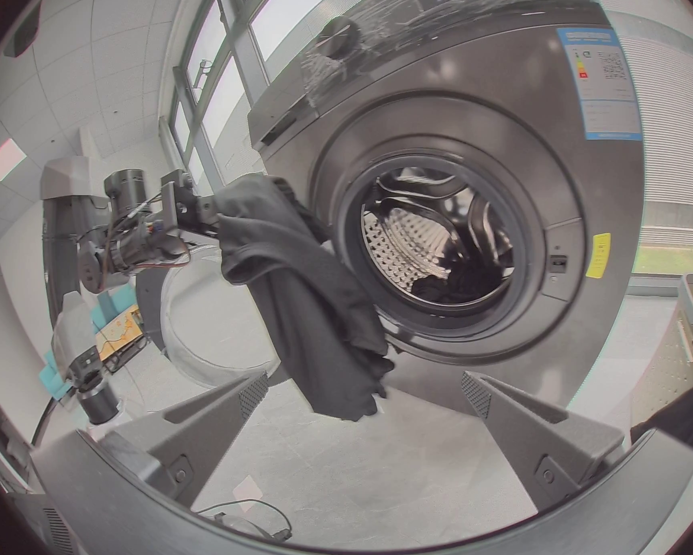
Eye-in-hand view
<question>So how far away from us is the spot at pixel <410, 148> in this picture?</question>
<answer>21.4 centimetres</answer>
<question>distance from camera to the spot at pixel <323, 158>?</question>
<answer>30.2 centimetres</answer>
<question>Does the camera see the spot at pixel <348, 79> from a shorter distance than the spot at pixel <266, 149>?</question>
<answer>Yes</answer>
